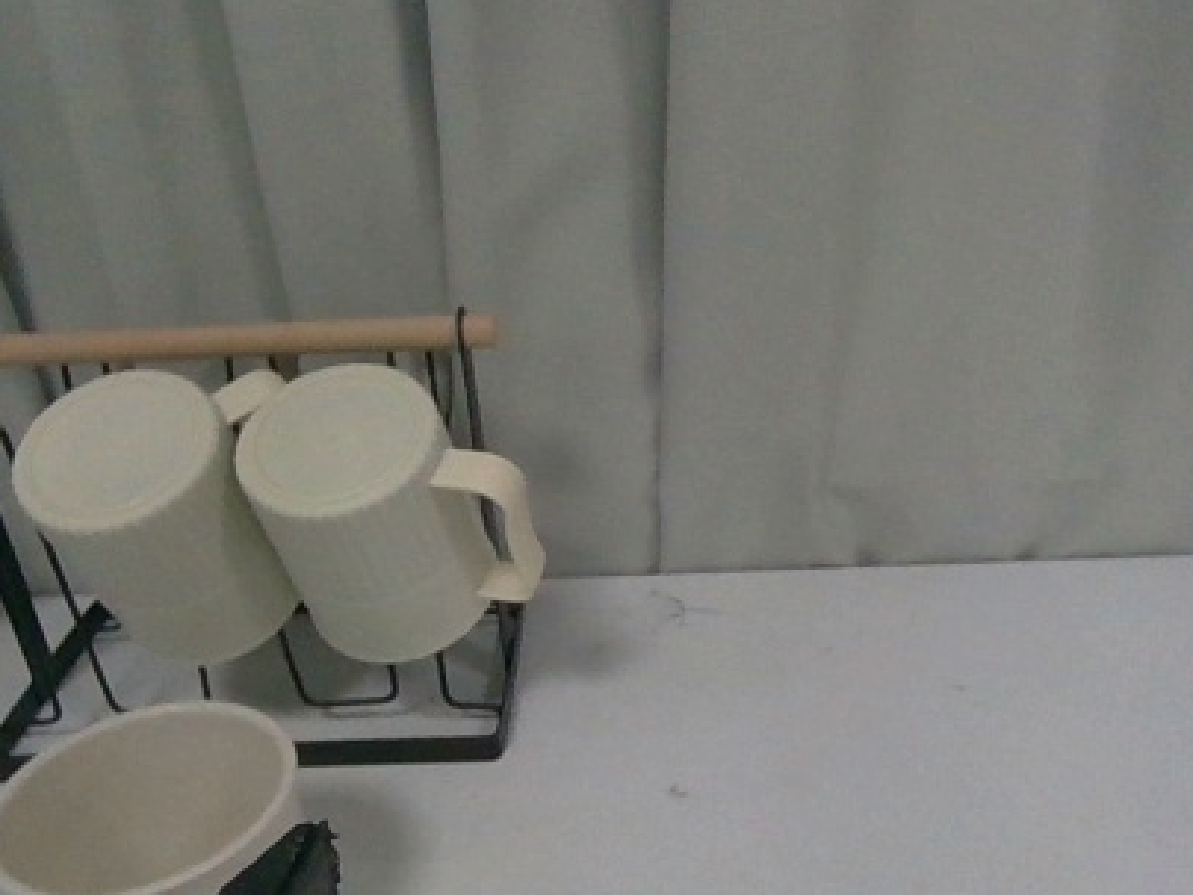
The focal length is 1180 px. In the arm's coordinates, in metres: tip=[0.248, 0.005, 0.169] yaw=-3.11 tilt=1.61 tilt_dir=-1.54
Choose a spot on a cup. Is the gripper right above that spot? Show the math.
Cup: pixel (143, 822)
Spot straight below the gripper: below the image
Offset right in the image ≈ -0.202 m
Offset up in the image ≈ 0.247 m
Image right, in the arm's axes = (cos(yaw), sin(yaw)) = (cos(-3.11), sin(-3.11)) = (-1.000, -0.032)
Image up, in the arm's axes = (-sin(yaw), cos(yaw)) = (0.032, -1.000)
Move = offset right · image right + offset up · image up = -0.202 · (-1.000, -0.032) + 0.247 · (0.032, -1.000) = (0.210, -0.241) m
Target = tip + move = (0.248, 0.005) + (0.210, -0.241) = (0.458, -0.236) m
Distance to move = √(0.210² + (-0.241)²) = 0.320 m
Lined up (within 0.02 m)? 0.320 ≥ 0.02, so no
